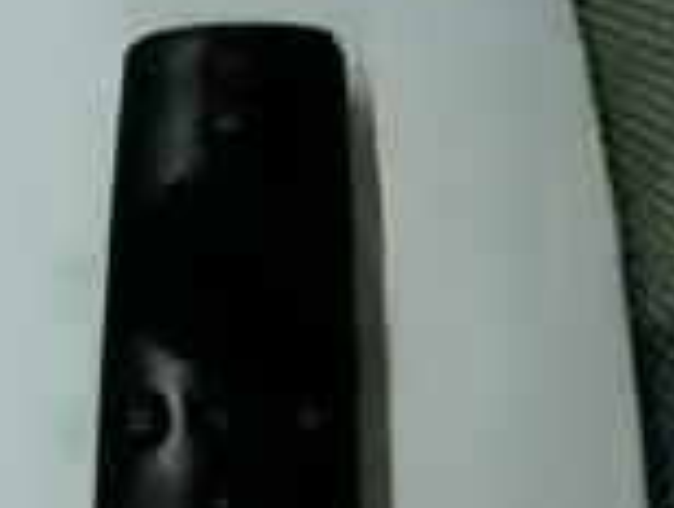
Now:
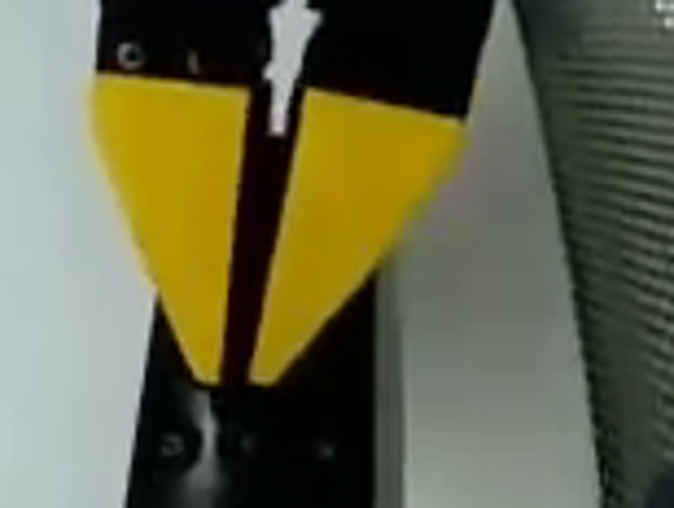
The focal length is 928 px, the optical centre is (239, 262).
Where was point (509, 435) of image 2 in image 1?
[524, 337]
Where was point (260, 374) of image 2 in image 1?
moved
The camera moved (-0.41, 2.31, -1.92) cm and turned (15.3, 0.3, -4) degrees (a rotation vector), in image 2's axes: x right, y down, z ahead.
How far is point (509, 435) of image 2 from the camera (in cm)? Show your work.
Match in image 1: (524, 337)
Lens distortion: too large to triangulate
Depth by eye ≈ 15.7 cm
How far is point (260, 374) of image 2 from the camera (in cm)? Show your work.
Match in image 1: it moved, so can't triangulate
Depth by eye ≈ 13.6 cm
